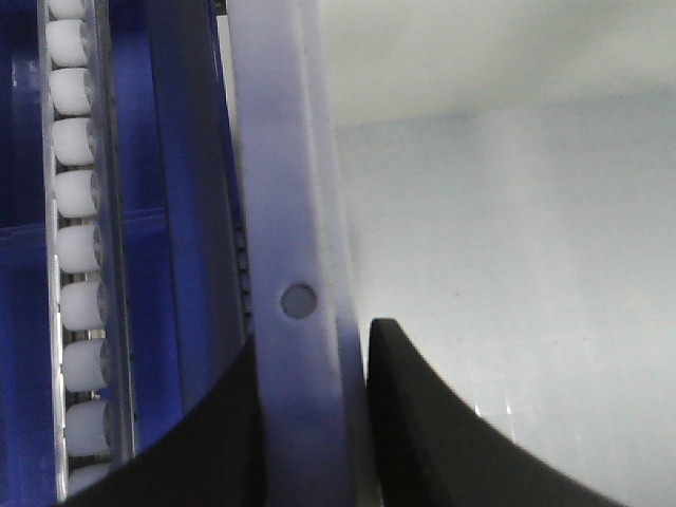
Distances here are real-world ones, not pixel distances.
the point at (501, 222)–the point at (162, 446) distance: 0.26m.
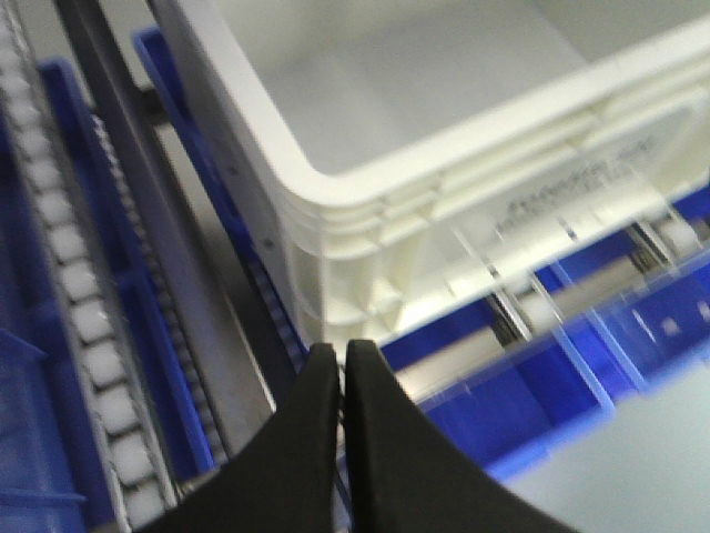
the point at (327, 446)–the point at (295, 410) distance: 0.01m.
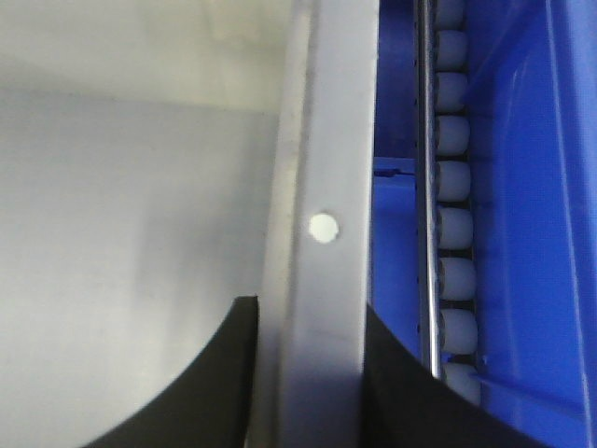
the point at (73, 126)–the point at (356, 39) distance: 0.26m.
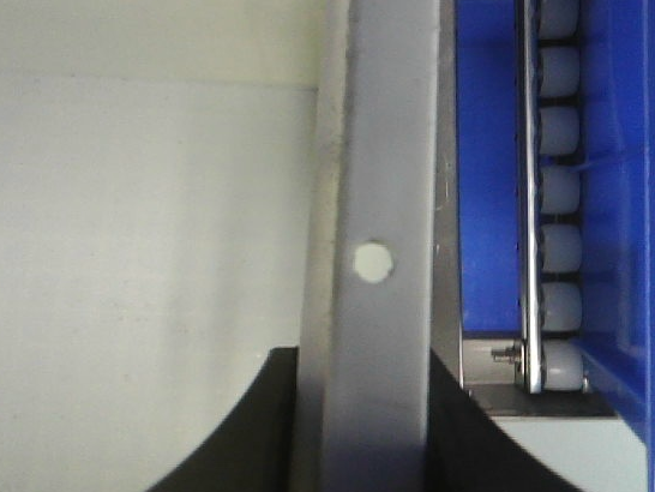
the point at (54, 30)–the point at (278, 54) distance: 0.10m.
